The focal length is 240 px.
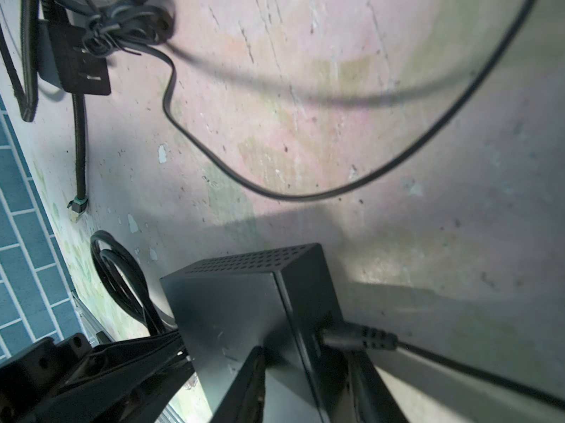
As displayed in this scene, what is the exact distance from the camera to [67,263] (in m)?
0.549

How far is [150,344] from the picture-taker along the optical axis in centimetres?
16.9

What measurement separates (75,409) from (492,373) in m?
0.174

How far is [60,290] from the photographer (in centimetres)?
62.1

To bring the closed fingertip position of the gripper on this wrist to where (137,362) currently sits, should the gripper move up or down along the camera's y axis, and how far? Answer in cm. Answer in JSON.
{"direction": "down", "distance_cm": 2.8}

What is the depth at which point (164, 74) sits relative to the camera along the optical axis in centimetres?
13.3

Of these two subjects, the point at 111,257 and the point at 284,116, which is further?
the point at 111,257

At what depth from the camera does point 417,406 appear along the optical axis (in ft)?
0.266

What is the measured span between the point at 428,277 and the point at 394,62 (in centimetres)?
5.8

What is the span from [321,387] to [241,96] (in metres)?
0.106

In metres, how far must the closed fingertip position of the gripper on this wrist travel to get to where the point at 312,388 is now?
0.016

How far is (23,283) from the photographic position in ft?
1.888

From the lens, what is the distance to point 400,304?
7.6 cm

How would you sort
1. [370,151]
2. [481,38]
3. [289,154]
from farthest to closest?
[289,154], [370,151], [481,38]

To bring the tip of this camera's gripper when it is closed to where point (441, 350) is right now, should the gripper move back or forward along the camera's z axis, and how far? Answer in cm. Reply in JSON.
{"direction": "back", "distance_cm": 2.1}

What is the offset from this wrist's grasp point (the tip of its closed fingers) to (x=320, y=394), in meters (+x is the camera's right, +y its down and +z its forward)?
(0.005, 0.003, -0.016)

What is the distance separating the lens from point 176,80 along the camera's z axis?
0.127 m

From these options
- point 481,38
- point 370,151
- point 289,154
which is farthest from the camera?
point 289,154

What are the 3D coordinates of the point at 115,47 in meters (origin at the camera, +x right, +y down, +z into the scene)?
(-0.082, -0.076, 0.130)

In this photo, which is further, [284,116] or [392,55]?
[284,116]

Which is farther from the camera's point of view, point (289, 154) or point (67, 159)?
point (67, 159)

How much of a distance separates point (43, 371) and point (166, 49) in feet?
0.581

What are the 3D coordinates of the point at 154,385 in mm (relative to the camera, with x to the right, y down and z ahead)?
(-82, 106, 159)

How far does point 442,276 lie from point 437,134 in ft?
0.124

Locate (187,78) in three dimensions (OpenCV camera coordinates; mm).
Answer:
(-45, -60, 122)

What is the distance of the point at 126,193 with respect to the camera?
0.214 m

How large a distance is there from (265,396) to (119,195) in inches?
8.23
